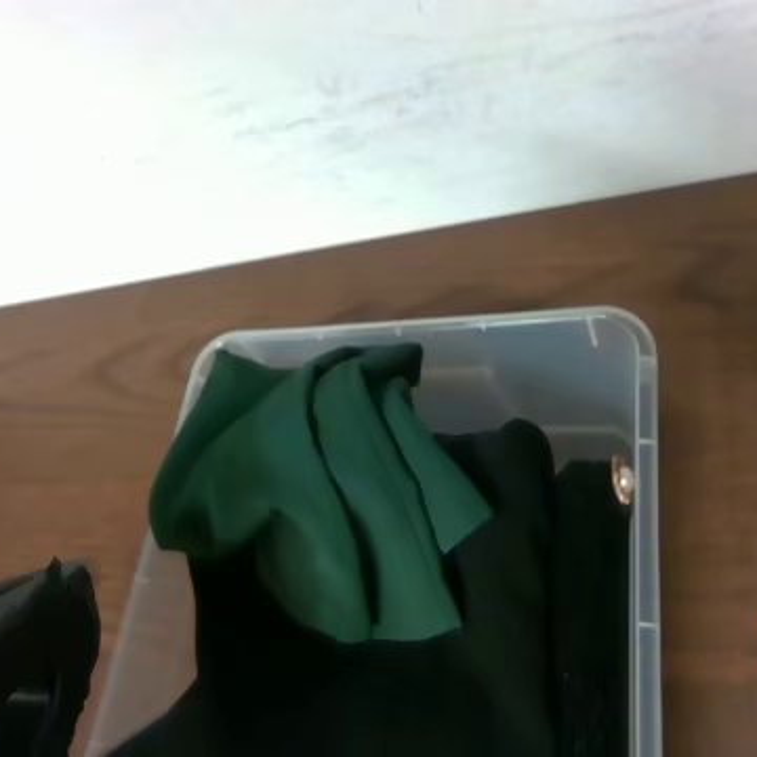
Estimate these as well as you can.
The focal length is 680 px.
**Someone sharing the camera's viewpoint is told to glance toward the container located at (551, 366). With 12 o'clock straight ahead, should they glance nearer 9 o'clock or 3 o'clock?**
3 o'clock

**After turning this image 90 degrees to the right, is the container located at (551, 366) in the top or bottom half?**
bottom

